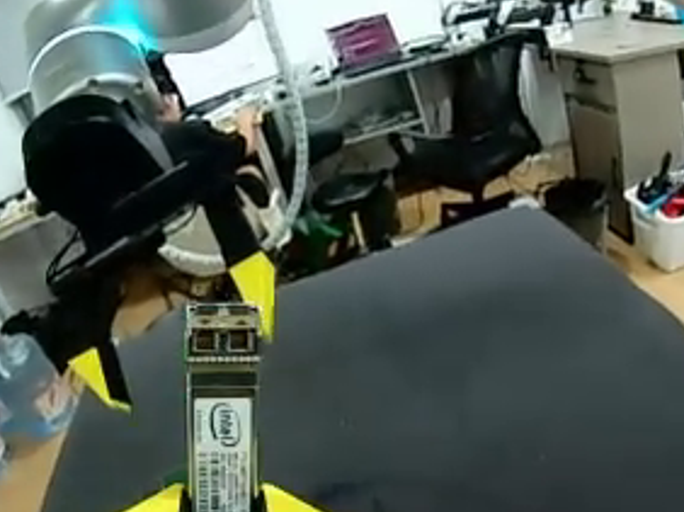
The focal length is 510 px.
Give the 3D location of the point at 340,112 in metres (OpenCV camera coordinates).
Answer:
(0.015, -0.775, 2.714)

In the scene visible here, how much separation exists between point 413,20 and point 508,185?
1113 millimetres

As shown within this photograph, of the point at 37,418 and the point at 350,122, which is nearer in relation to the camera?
the point at 37,418

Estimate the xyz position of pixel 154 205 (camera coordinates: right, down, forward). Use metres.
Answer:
(-0.109, -0.031, 0.283)

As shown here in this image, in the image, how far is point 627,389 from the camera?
0.388m

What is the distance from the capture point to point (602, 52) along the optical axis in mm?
1634

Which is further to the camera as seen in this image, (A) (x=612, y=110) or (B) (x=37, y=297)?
(B) (x=37, y=297)

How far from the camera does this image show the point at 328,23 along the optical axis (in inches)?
108.91

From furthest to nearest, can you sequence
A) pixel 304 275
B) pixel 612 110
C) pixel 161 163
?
pixel 304 275 > pixel 612 110 > pixel 161 163

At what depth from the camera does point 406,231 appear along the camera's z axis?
2482mm

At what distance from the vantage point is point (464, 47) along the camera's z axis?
2.347 metres

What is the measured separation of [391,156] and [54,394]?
2.011m

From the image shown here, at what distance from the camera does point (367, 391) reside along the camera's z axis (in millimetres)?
484

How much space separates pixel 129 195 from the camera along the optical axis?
281 mm

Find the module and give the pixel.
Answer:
[221,416]

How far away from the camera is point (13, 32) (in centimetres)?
257.9

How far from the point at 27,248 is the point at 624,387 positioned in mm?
3372

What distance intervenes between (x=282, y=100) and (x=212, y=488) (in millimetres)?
2485
